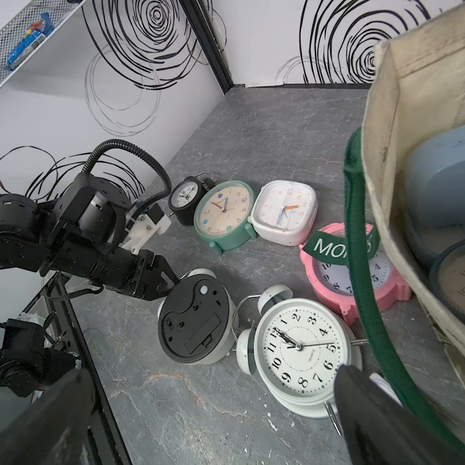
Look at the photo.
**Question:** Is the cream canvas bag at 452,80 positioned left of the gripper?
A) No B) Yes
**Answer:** A

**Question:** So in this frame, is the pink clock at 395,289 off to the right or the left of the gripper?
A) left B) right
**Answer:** B

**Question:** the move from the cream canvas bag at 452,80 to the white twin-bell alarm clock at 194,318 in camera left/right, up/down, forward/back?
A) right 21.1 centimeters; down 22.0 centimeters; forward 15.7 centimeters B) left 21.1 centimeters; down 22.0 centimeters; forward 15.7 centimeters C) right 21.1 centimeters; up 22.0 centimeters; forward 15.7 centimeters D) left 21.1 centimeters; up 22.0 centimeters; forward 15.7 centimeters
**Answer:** B

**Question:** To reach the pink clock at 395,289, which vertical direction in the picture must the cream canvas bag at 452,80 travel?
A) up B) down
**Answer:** B

